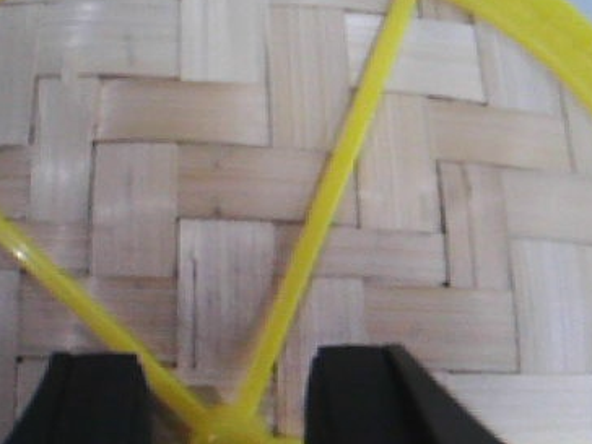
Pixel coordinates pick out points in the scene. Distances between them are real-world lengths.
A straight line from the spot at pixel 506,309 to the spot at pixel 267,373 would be 48 mm long.
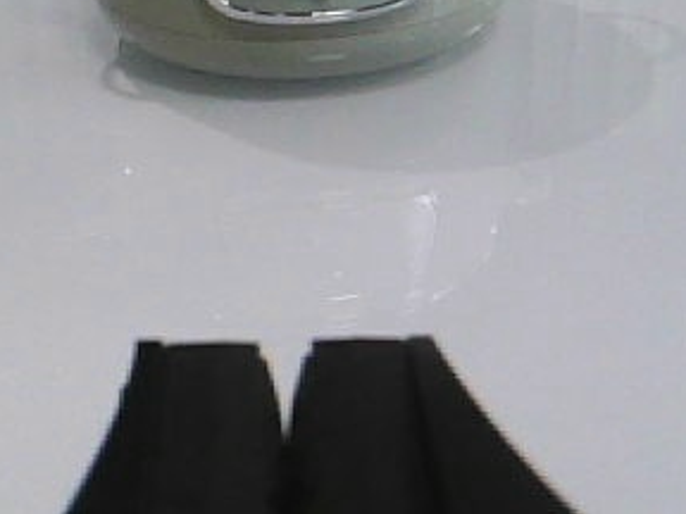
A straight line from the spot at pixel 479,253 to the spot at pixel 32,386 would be 183 mm long.
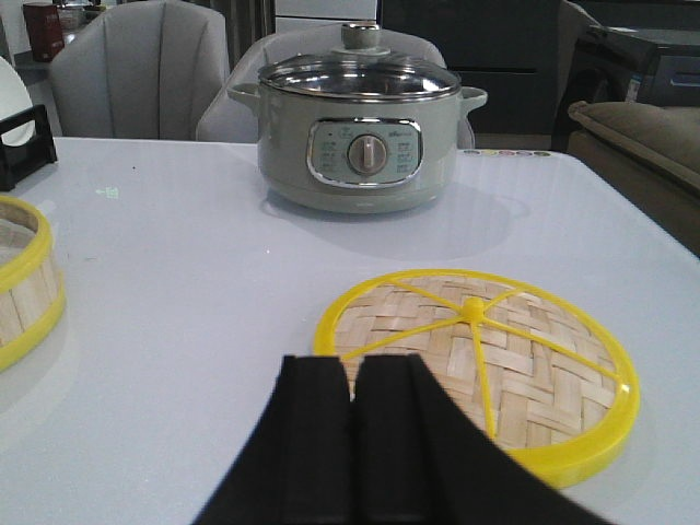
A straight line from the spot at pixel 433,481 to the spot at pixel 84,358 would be 374 mm long.
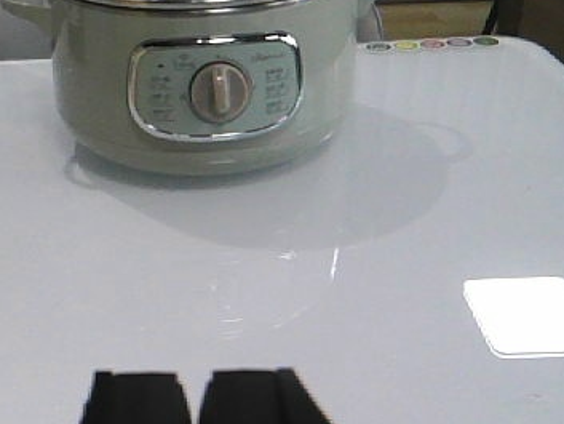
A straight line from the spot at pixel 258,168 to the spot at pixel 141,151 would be 89 mm long.
